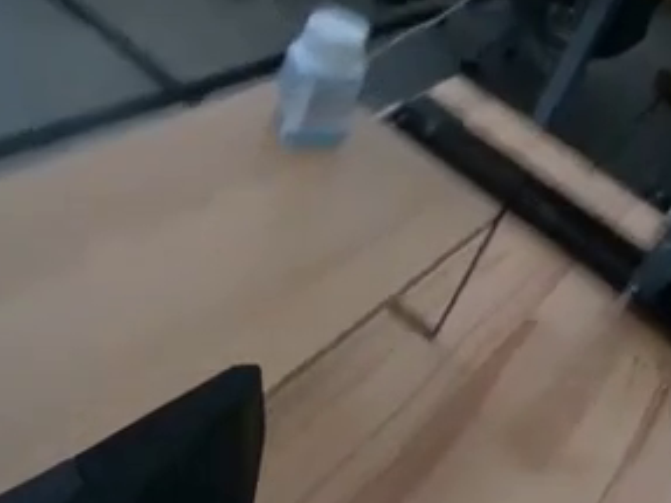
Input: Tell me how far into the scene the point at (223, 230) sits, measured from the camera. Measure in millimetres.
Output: 454 mm
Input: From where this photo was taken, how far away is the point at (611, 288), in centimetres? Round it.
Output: 77 cm
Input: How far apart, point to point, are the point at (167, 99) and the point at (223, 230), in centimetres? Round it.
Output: 200 cm
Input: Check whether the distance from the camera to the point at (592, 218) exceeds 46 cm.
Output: yes
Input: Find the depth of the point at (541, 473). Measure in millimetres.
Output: 573 mm
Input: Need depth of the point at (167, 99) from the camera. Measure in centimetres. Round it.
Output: 236 cm
